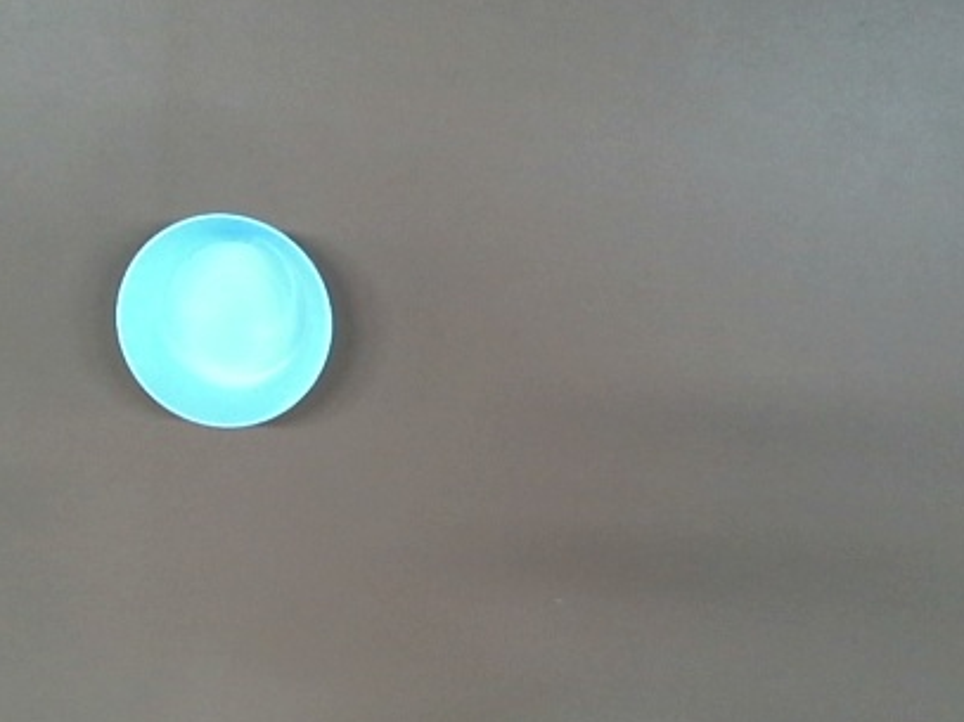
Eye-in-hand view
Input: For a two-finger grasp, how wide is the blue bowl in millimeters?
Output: ~121 mm.
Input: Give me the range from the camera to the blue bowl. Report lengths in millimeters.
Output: ~552 mm.
